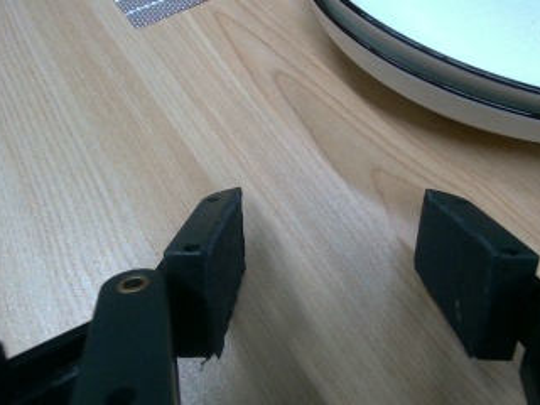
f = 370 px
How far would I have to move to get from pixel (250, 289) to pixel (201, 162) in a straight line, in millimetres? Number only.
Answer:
49
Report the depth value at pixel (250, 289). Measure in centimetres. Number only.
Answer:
10.5
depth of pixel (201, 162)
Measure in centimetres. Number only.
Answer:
12.9
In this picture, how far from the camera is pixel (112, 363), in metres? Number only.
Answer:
0.050
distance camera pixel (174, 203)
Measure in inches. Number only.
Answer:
4.8
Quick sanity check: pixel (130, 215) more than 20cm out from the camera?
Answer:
no
